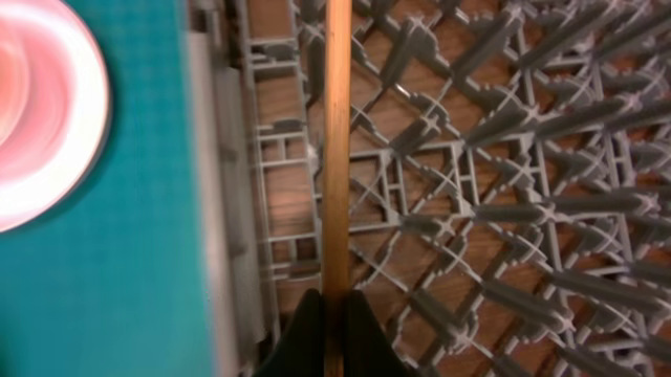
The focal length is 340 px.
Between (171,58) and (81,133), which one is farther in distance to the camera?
(171,58)

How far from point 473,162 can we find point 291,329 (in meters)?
0.21

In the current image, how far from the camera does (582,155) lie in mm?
234

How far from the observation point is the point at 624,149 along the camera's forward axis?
0.804 feet

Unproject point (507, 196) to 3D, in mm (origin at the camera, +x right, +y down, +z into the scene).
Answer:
(132, 7, 254)

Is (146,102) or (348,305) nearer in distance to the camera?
(348,305)

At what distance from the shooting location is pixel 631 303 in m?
0.19

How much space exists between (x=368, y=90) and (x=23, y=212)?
26.0cm

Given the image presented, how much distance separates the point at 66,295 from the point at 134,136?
0.12 metres

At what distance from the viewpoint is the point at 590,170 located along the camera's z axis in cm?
23.2

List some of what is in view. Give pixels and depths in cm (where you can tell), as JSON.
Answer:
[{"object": "wooden chopstick", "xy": [338, 126]}, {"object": "grey rack", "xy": [472, 189], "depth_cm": 24.7}]

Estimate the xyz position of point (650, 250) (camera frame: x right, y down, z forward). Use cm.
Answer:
(22.9, 4.6, 24.3)

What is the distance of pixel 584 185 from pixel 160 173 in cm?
31.8

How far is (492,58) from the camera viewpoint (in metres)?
0.26

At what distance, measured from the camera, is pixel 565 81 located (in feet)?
0.79

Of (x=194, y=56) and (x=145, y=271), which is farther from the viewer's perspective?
(x=145, y=271)

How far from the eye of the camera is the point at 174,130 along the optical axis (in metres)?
0.26

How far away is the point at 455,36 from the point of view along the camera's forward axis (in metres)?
0.26
